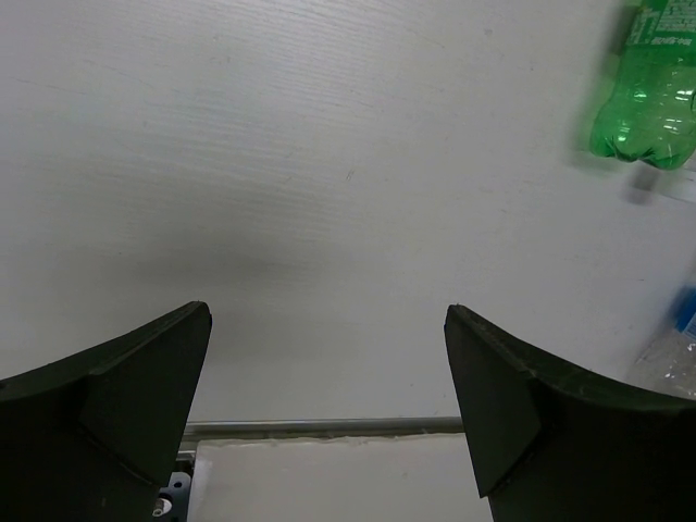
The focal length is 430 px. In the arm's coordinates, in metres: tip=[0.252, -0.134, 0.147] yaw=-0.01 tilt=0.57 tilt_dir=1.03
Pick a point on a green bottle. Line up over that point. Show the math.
Green bottle: at (646, 122)
Where the gripper would land: (267, 210)
Error right in the image ≈ 0.238 m
Error up in the image ≈ 0.051 m
Image right, in the arm's axes = (cos(yaw), sin(yaw)) = (cos(-0.01), sin(-0.01)) = (1.000, -0.010)
Image up, in the arm's axes = (-sin(yaw), cos(yaw)) = (0.010, 1.000)
Move = error right * image right + error up * image up = 0.238 * (1.000, -0.010) + 0.051 * (0.010, 1.000) = (0.239, 0.049) m
Target = tip + move = (0.252, -0.134) + (0.239, 0.049) = (0.491, -0.085) m
Distance to move = sqrt(0.239^2 + 0.049^2) = 0.244 m
Lined up already (within 0.02 m)? 0.244 >= 0.02, so no
